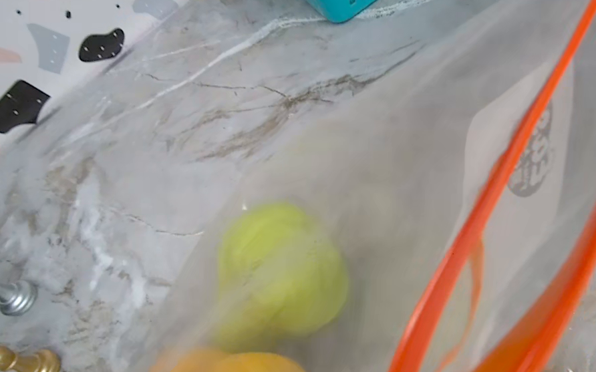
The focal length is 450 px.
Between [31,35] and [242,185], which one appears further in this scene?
[31,35]

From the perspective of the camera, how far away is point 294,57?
401 mm

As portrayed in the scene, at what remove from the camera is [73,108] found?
0.479m

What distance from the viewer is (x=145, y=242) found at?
1.151 feet

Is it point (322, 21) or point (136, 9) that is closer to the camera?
point (322, 21)

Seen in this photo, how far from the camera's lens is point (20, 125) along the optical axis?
1.694 feet

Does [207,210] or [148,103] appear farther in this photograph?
[148,103]

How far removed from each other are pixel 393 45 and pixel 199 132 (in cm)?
17.2

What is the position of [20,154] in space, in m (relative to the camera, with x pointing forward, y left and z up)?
(0.469, 0.244, 0.023)

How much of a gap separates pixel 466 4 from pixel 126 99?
12.23 inches

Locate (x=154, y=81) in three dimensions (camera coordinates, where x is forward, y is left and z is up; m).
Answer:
(0.455, 0.126, 0.087)

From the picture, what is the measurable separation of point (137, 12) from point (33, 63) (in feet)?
0.357

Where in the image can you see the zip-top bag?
[409,121]

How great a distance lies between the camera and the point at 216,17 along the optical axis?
477mm

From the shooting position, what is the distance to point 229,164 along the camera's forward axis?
362 millimetres

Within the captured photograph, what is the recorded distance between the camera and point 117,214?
1.239 feet

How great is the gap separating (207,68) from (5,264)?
21.7 centimetres

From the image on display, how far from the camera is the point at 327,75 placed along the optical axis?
0.375m
